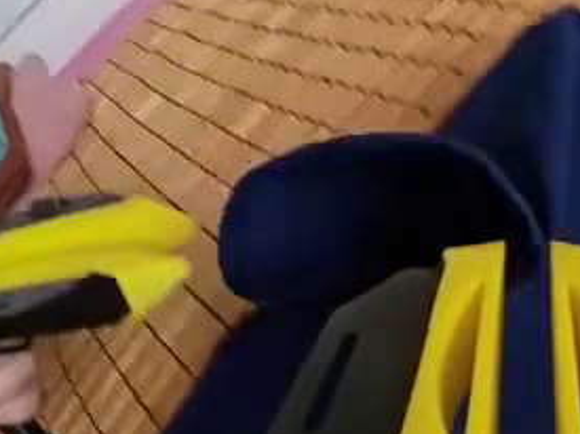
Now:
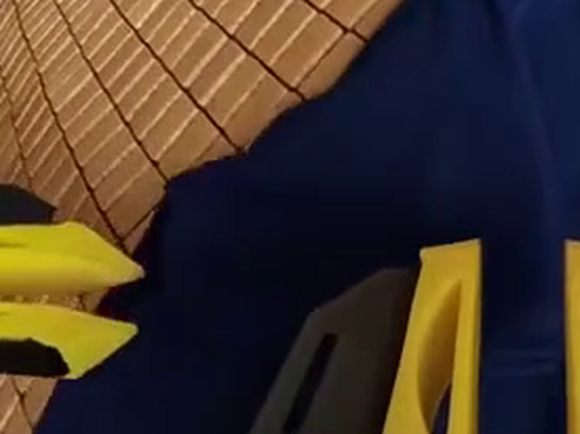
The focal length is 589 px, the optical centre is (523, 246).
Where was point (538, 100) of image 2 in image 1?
[574, 132]
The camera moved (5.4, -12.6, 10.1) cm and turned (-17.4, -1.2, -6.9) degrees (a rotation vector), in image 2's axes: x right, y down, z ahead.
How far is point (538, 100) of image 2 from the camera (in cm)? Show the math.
Same point in image 1: (574, 132)
Lens distortion: small
Without the rotation = (574, 132) rotated by (17.4, 1.2, 6.9) degrees = (620, -63)
Parallax in y = -63 - 100 = -163 px
Pixels from centre = -63 - 246 = -309 px
Depth = (focal length * move down - pixels from centre * move ahead) / parallax = (589 * (-12.6) - (-309) * 10.1) / (-163) = (-7421.4 - (-3120.9)) / (-163) = -4300.5 / (-163) = 26.4 cm
